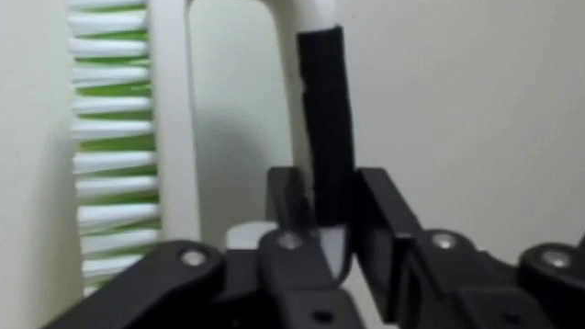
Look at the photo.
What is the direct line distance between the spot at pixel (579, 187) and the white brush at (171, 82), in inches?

5.2

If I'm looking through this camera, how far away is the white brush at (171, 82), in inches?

5.8

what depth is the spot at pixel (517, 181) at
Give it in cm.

21.2

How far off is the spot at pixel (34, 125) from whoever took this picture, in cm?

18.7

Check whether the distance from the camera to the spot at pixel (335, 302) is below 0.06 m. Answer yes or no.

No.

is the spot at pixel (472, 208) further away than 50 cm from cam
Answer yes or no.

No.

